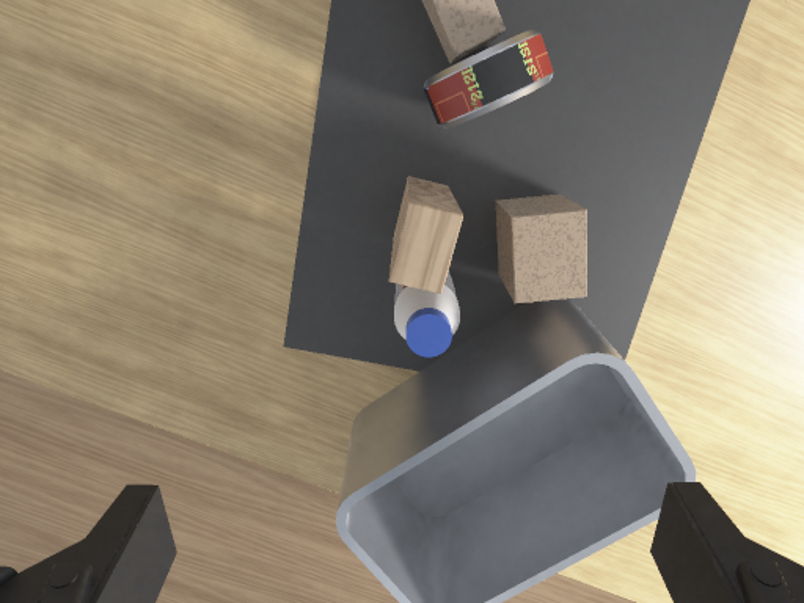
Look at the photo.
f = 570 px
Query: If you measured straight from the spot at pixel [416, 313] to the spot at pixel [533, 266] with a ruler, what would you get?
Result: 92 millimeters
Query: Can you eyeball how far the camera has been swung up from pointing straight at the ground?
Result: 18 deg
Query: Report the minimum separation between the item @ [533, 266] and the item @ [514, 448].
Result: 21 millimeters
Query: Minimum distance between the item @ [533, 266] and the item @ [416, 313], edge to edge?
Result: 40 millimeters
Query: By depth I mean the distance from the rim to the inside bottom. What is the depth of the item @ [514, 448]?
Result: 117 millimeters
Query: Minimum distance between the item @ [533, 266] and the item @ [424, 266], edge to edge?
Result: 40 millimeters
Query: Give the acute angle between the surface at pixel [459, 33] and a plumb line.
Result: 89 deg
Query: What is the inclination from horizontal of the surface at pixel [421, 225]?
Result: 0 deg
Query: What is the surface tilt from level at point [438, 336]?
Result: 0 deg
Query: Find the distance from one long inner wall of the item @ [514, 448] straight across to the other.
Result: 129 millimeters
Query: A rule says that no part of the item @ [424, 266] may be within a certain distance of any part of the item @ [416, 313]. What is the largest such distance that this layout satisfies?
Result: 11 millimeters
